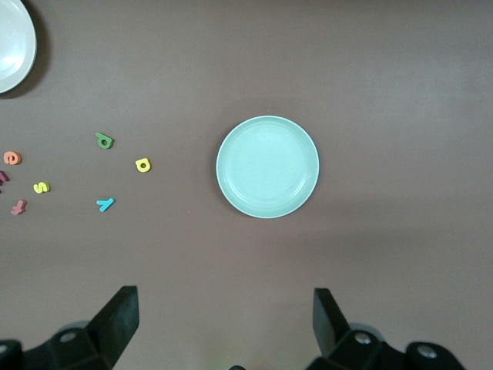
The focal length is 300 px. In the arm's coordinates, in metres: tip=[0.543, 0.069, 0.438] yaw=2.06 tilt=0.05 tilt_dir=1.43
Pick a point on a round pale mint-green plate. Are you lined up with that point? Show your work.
Round pale mint-green plate: pixel (267, 157)
Going straight down, the gripper lands at: (232, 185)
Offset right in the image ≈ 0.070 m
Offset up in the image ≈ 0.053 m
Image right, in the arm's axes = (cos(yaw), sin(yaw)) = (cos(2.06), sin(2.06)) = (-0.470, 0.883)
Image up, in the arm's axes = (-sin(yaw), cos(yaw)) = (-0.883, -0.470)
Move = offset right × image right + offset up × image up = 0.070 × (-0.470, 0.883) + 0.053 × (-0.883, -0.470) = (-0.080, 0.037) m
Target = tip + move = (0.543, 0.069) + (-0.080, 0.037) = (0.463, 0.106) m
Distance to move = √((-0.080)² + 0.037²) = 0.088 m
Lined up (within 0.02 m)? 0.088 ≥ 0.02, so no
